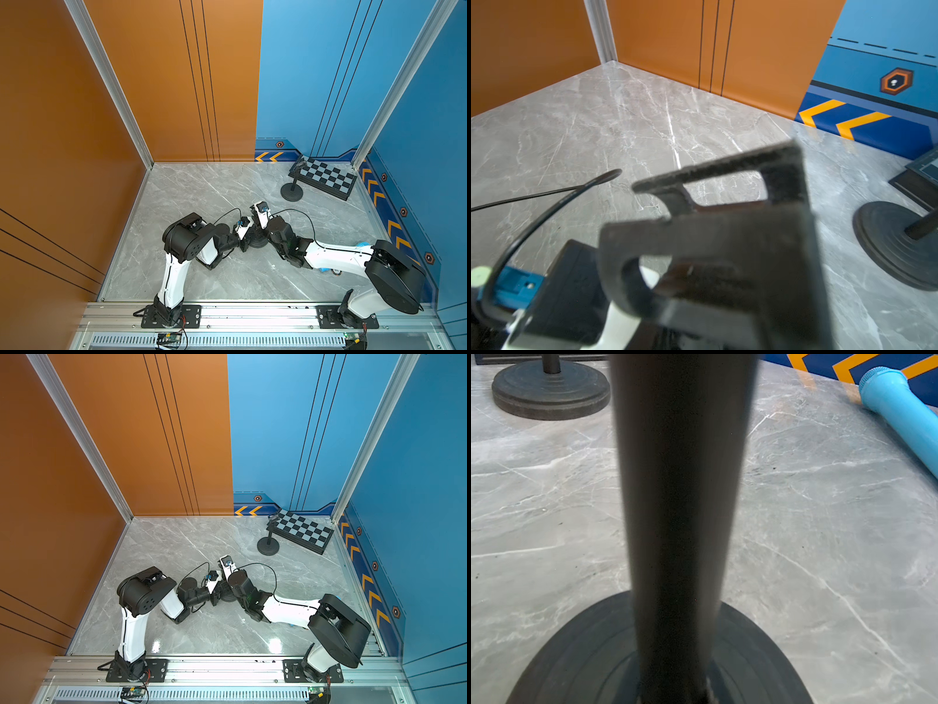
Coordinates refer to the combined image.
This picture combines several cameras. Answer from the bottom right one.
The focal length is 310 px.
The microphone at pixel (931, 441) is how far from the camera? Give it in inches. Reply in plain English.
The microphone at pixel (931, 441) lies at roughly 11.3 inches from the camera.

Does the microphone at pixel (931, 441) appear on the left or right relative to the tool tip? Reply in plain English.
From the hand's current position, the microphone at pixel (931, 441) is to the right.

